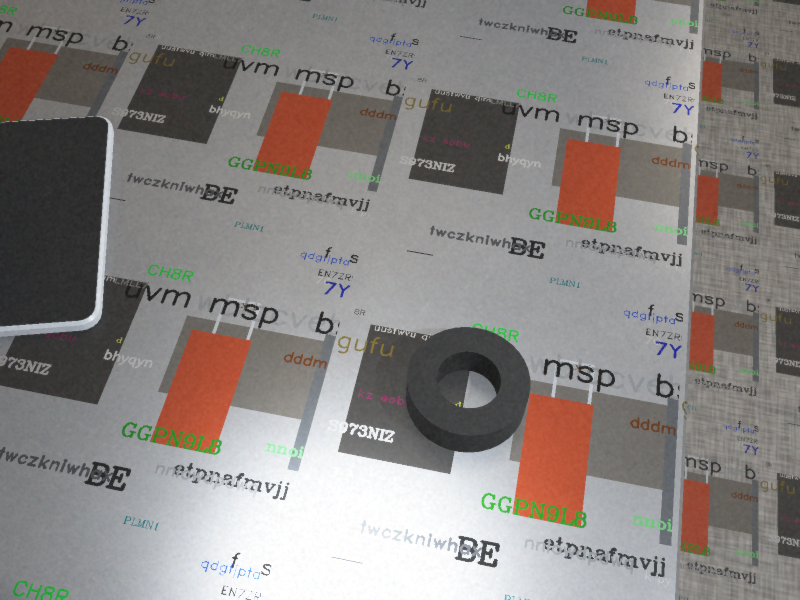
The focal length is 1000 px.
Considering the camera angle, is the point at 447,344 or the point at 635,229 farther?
the point at 635,229

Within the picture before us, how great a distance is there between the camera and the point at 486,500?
1.575 ft

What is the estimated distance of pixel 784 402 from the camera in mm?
1426

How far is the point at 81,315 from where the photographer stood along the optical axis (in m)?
0.523

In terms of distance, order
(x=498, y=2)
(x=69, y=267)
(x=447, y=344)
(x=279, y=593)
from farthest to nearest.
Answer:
(x=498, y=2) → (x=69, y=267) → (x=447, y=344) → (x=279, y=593)

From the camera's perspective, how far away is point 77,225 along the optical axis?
555 millimetres

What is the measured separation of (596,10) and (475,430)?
34.1 cm

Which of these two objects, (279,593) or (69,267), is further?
(69,267)

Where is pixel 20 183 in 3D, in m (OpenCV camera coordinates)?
(-0.217, -0.067, 0.571)

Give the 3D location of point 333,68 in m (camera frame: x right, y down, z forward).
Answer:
(-0.043, -0.149, 0.641)

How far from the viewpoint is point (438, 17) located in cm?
67.1

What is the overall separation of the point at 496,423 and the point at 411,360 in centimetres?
5.3

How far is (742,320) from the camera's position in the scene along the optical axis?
1502 millimetres

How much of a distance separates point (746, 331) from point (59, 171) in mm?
1167

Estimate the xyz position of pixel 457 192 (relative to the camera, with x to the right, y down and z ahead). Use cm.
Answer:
(3.4, -6.3, 58.6)

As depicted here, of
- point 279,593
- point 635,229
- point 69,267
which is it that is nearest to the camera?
point 279,593

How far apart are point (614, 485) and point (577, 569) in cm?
4.7

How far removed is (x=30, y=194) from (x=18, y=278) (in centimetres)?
5.8

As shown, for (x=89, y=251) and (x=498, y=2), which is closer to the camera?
(x=89, y=251)

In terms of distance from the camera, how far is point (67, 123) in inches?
23.52

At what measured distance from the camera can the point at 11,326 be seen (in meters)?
0.518

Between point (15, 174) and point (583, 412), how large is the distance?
1.137 ft

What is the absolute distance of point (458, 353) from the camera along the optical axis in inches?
19.84
